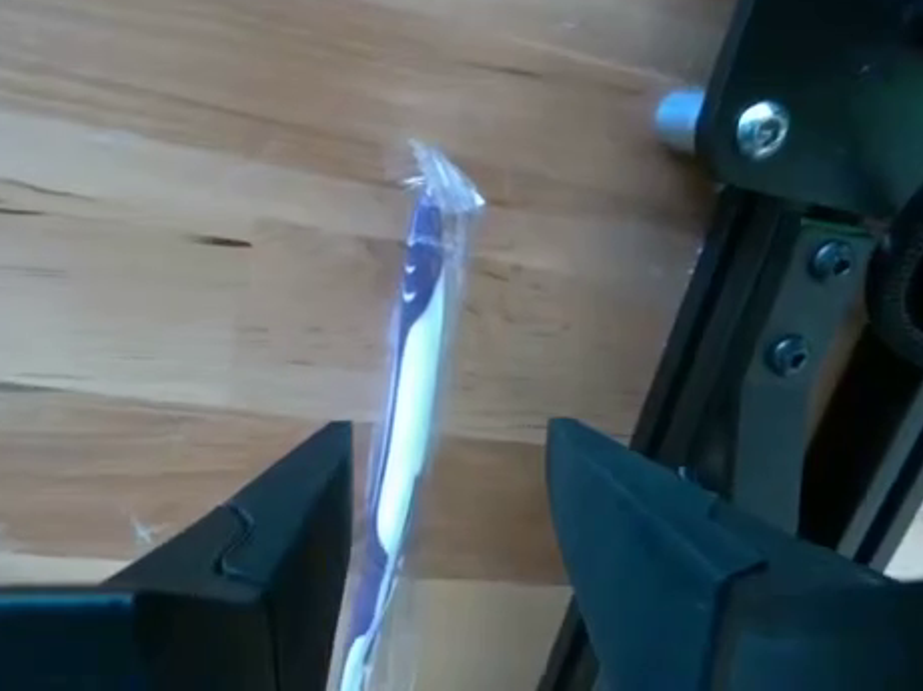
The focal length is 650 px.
Which vertical edge of the frame is not the closest one to the black frame rail at (787, 271), left or right?

left

Sweeping your gaze from the left side of the picture, which of the wrapped white-and-blue plastic toothbrush at (407, 389) or the black frame rail at (787, 271) would you notice later?

the black frame rail

If each object's y is its pixel distance from the top edge of the image, which is nearer zero, the wrapped white-and-blue plastic toothbrush at (407, 389) or the black frame rail at (787, 271)?

the black frame rail

